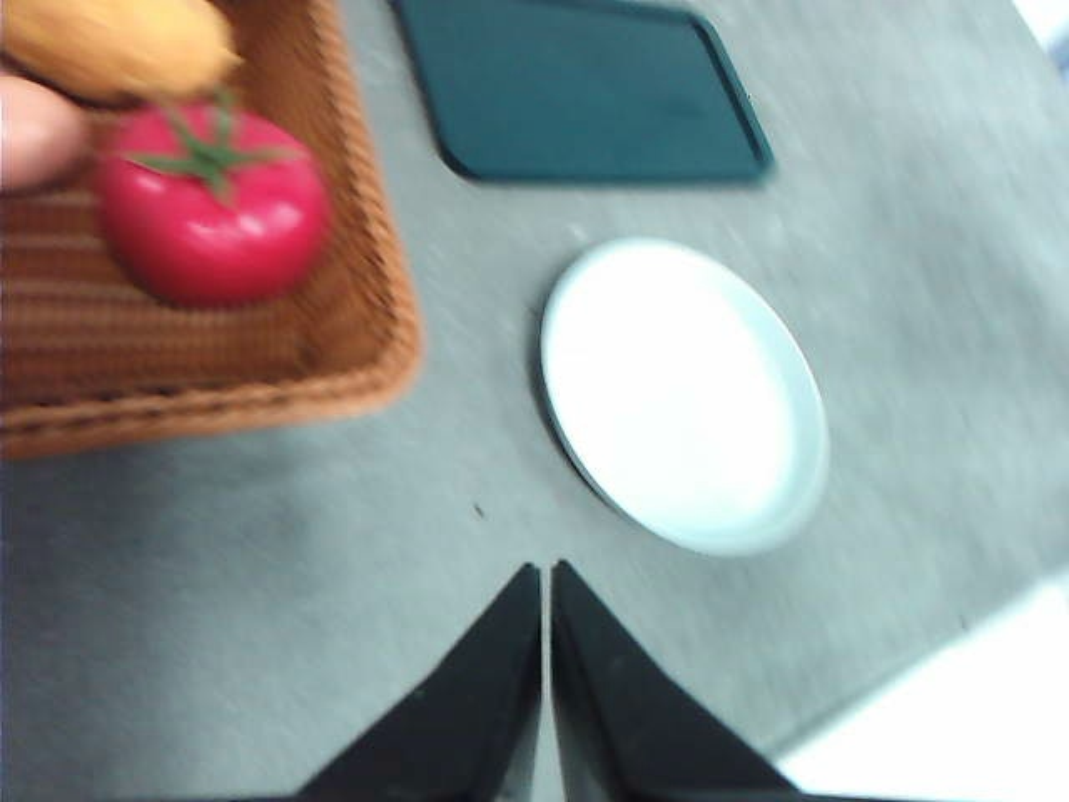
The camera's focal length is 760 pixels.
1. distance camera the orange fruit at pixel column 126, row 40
Roughly 30.0cm from the viewpoint.
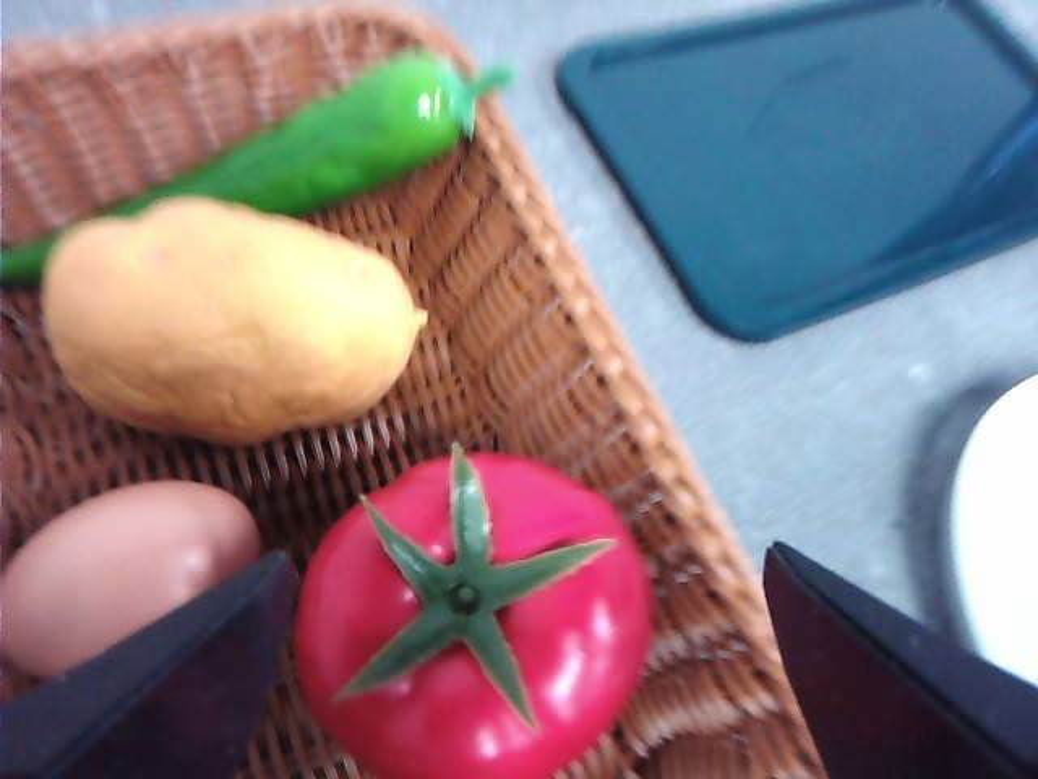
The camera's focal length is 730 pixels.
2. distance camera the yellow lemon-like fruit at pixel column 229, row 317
Roughly 18.1cm from the viewpoint.
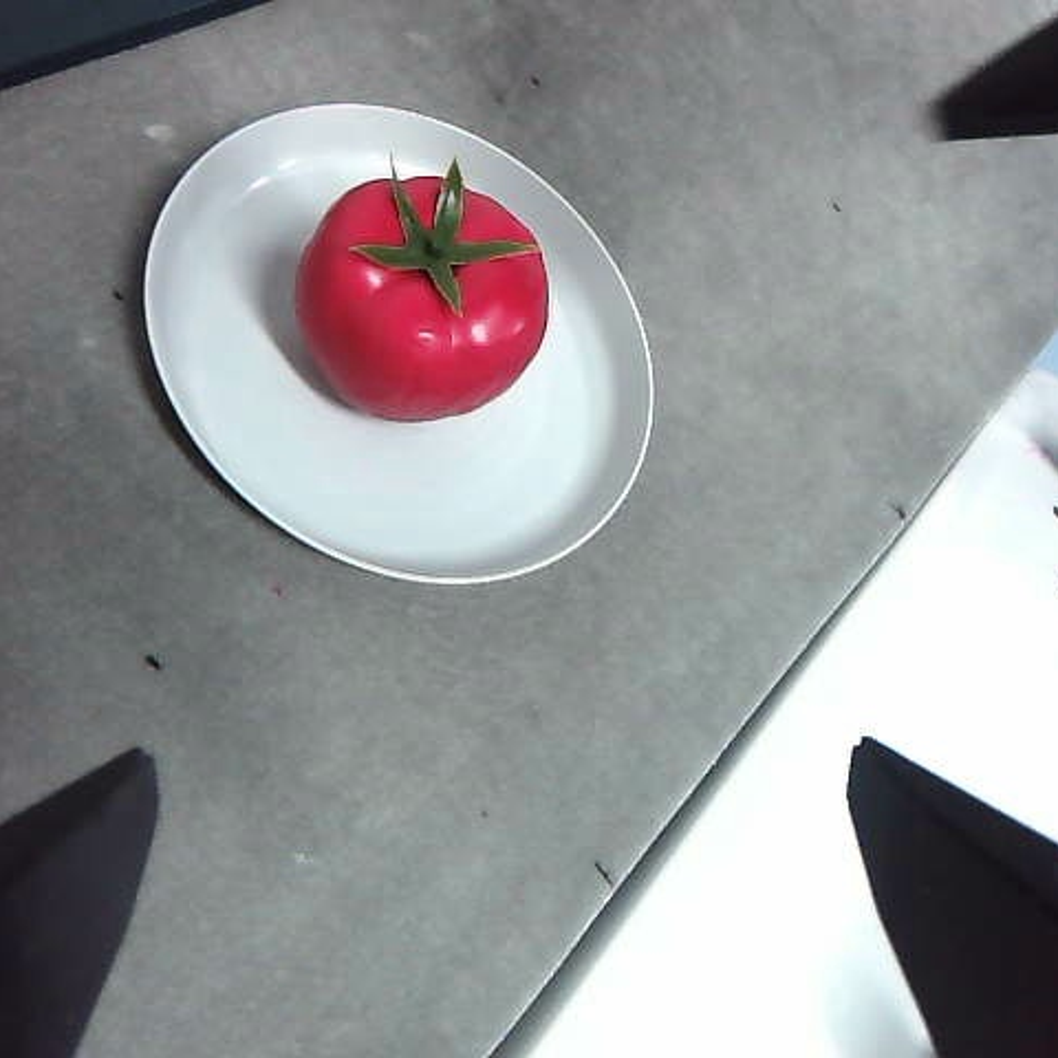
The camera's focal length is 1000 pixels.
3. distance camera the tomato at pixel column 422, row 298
Roughly 30.3cm from the viewpoint.
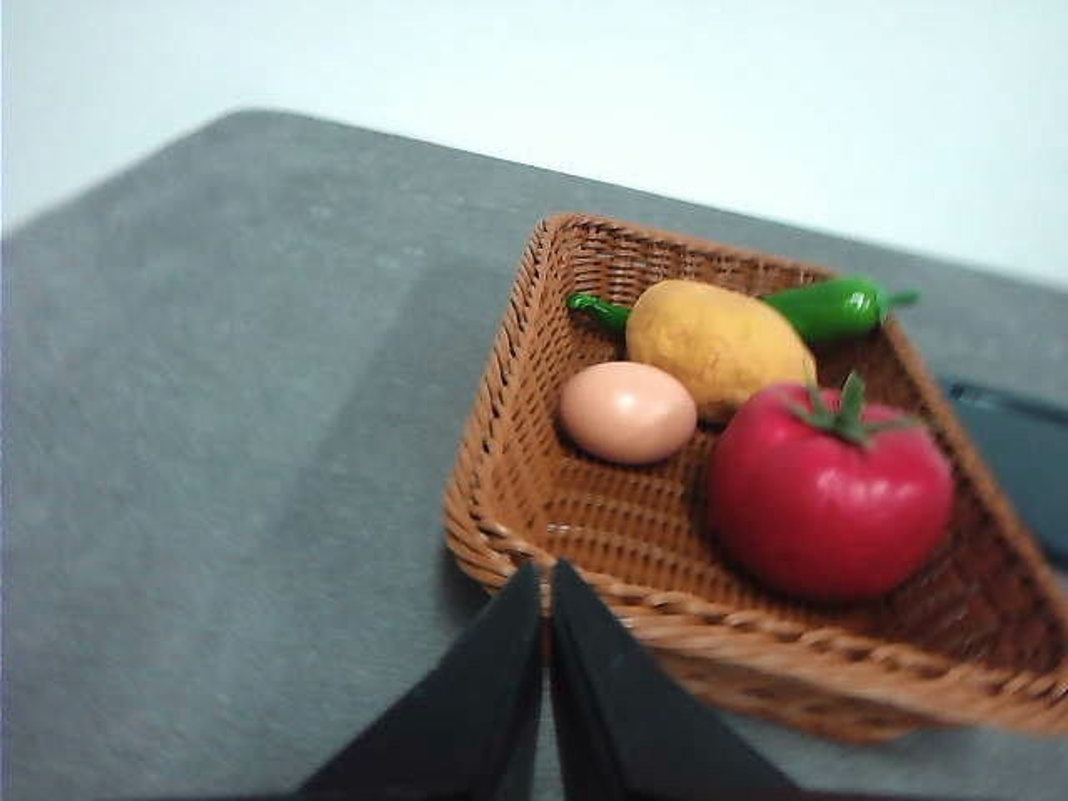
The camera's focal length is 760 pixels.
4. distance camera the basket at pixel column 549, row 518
Roughly 29.2cm from the viewpoint.
